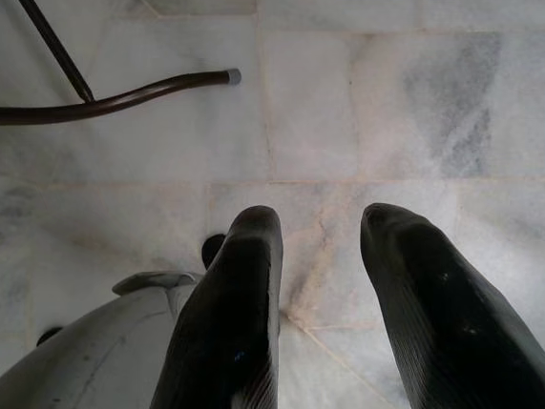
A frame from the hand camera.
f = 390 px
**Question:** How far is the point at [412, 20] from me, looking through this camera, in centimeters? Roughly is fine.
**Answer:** 67

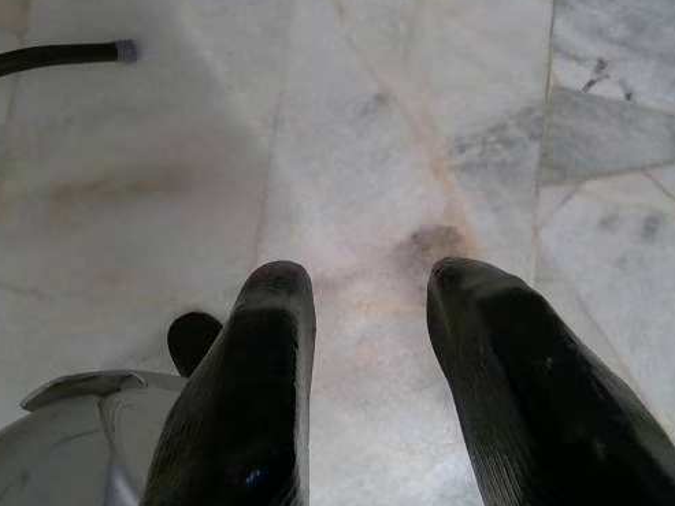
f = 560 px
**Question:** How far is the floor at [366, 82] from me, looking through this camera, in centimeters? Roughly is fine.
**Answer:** 69

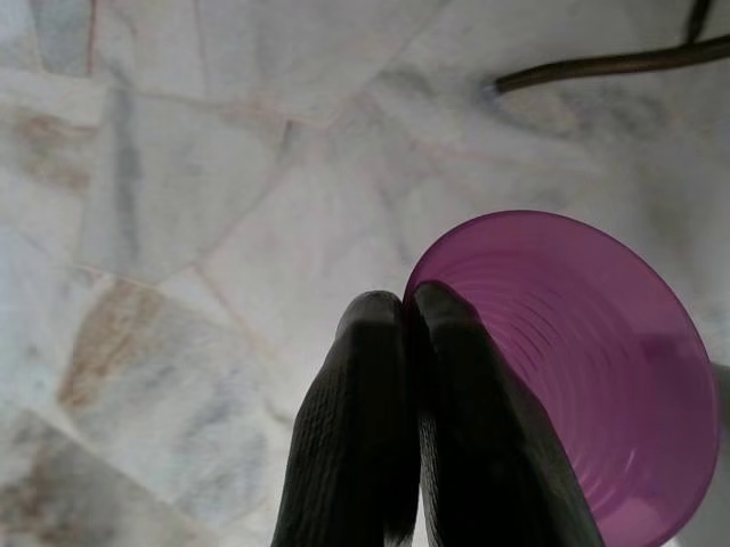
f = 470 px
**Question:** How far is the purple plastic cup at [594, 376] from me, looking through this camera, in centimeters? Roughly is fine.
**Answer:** 13

